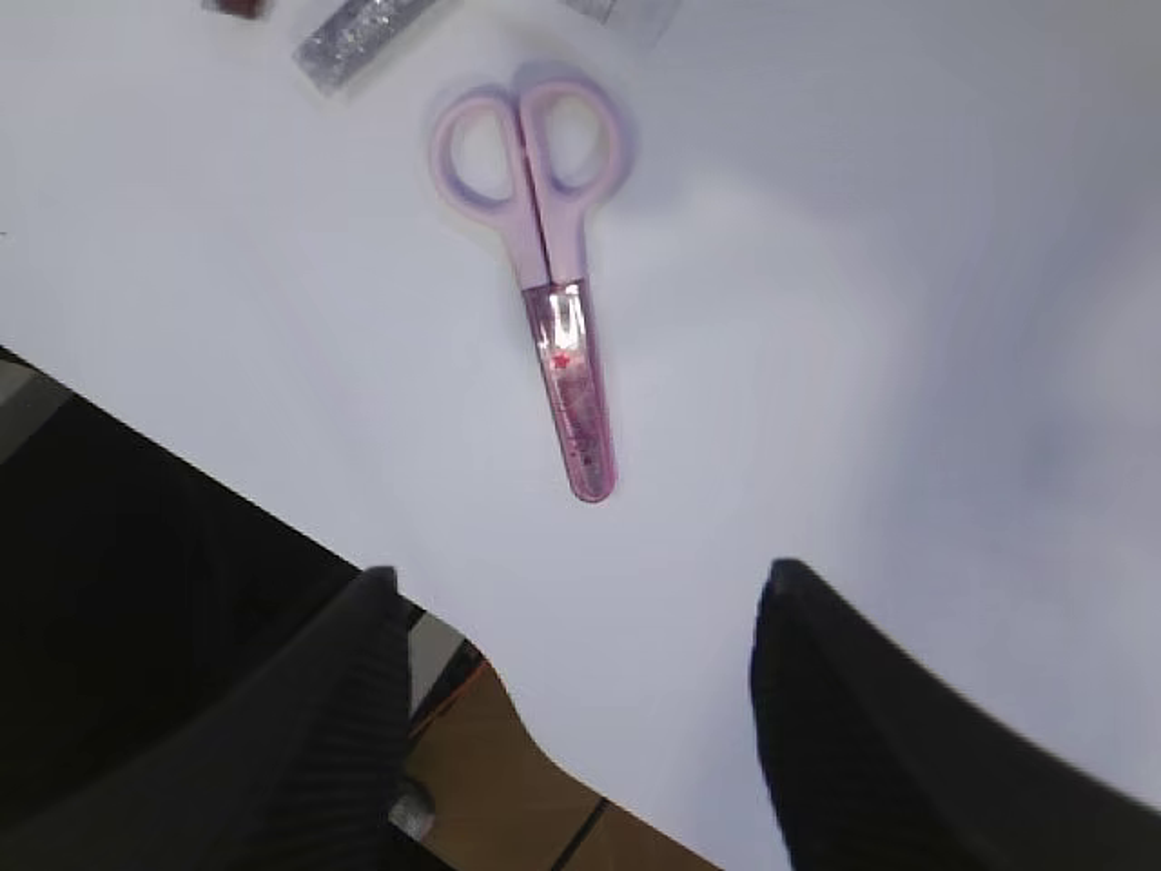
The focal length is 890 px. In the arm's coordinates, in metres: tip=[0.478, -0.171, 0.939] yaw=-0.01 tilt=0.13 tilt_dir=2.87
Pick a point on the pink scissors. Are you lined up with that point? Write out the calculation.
Pink scissors: at (545, 273)
Where the gripper would land: (628, 296)
Offset right in the picture ≈ -0.024 m
Offset up in the picture ≈ 0.007 m
Picture right, in the arm's axes = (cos(yaw), sin(yaw)) = (cos(-0.01), sin(-0.01)) = (1.000, -0.010)
Picture up, in the arm's axes = (-sin(yaw), cos(yaw)) = (0.010, 1.000)
Move = offset right * picture right + offset up * picture up = -0.024 * (1.000, -0.010) + 0.007 * (0.010, 1.000) = (-0.024, 0.007) m
Goal = tip + move = (0.478, -0.171) + (-0.024, 0.007) = (0.454, -0.164) m
Length of the move = sqrt((-0.024)^2 + 0.007^2) = 0.025 m
Lined up (within 0.02 m)? 0.025 >= 0.02, so no
